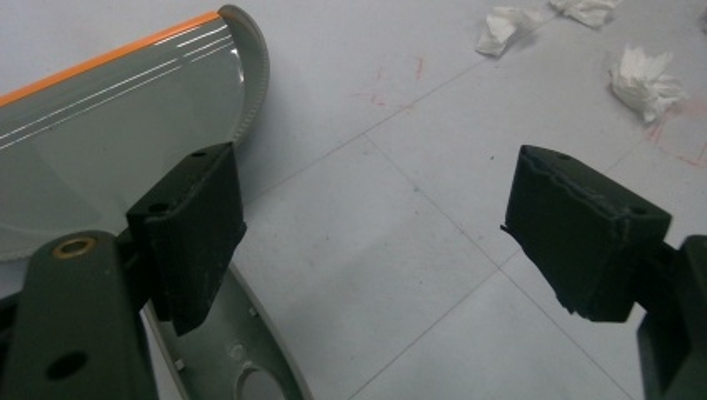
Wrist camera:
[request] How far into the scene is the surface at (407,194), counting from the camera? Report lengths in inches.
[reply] 6.7in
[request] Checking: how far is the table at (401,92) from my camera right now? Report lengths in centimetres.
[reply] 20.5cm
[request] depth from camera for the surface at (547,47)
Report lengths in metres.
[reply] 0.222m
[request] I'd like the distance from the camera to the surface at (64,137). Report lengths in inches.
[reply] 7.5in
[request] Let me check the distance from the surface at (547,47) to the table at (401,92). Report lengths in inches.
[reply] 3.9in
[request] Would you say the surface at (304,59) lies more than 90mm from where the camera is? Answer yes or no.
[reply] yes
